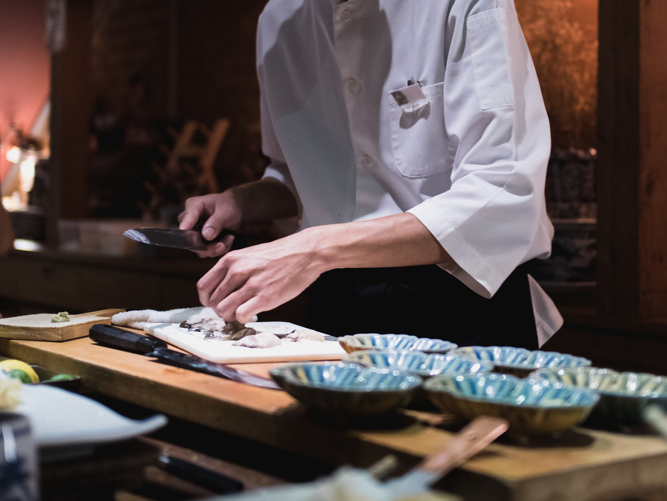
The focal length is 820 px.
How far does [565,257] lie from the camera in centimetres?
298

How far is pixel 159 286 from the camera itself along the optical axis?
164 inches

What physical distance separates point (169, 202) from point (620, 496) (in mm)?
4682

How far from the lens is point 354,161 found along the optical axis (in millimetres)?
1797

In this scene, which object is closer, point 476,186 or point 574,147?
point 476,186

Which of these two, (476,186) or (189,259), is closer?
(476,186)

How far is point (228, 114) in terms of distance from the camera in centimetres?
584

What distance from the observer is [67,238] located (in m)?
5.07

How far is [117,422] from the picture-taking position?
820mm

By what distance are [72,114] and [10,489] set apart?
16.2 ft

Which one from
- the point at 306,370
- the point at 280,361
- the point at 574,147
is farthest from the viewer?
the point at 574,147

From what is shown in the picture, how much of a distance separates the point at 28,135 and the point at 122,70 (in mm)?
912

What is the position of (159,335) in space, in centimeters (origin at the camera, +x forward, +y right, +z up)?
(145, -31, -15)

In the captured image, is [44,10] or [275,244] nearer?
[275,244]

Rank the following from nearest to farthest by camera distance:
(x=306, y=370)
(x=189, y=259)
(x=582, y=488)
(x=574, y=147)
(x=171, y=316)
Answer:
(x=582, y=488)
(x=306, y=370)
(x=171, y=316)
(x=574, y=147)
(x=189, y=259)

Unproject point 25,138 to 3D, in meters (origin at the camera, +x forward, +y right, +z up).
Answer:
(6.06, -2.30, 0.84)

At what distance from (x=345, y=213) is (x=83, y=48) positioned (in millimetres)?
3979

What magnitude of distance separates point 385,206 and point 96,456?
3.28ft

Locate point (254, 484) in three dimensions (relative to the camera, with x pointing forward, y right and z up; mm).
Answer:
(866, -84, -248)

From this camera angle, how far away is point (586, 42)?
3421 mm

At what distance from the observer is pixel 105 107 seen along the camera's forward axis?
661 centimetres

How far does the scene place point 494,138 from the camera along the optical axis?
1433 mm

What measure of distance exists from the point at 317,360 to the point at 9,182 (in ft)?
19.0
